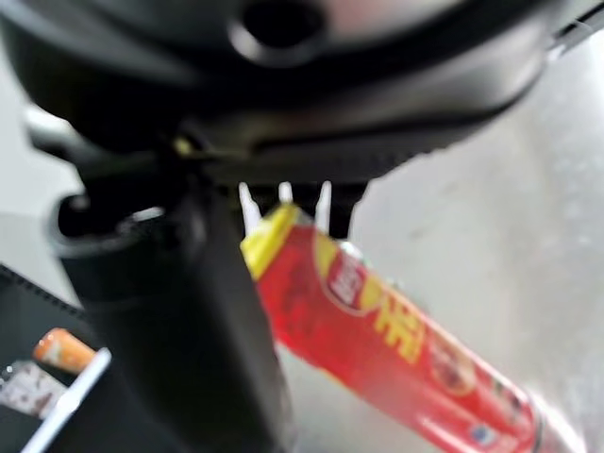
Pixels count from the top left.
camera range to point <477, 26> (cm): 4.6
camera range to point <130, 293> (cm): 6.8
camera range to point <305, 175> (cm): 7.6
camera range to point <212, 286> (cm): 7.4
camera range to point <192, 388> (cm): 7.8
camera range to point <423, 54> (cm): 4.8
